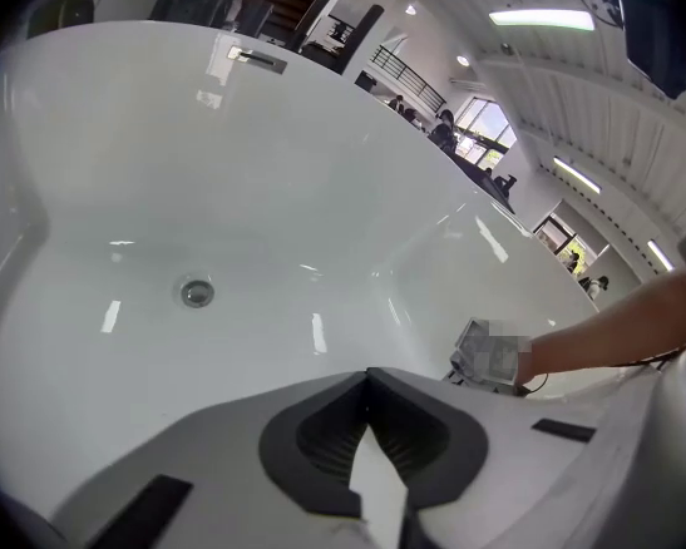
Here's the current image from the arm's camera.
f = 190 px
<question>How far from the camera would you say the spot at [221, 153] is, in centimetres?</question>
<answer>I'd say 30.6 cm.</answer>
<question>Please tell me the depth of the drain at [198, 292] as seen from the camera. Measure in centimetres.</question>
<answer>Depth: 39.4 cm.</answer>
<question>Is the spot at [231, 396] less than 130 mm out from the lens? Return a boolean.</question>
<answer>false</answer>
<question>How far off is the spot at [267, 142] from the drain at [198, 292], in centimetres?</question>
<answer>Estimated: 36.4 cm.</answer>
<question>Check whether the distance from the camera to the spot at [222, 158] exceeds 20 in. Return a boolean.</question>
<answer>false</answer>
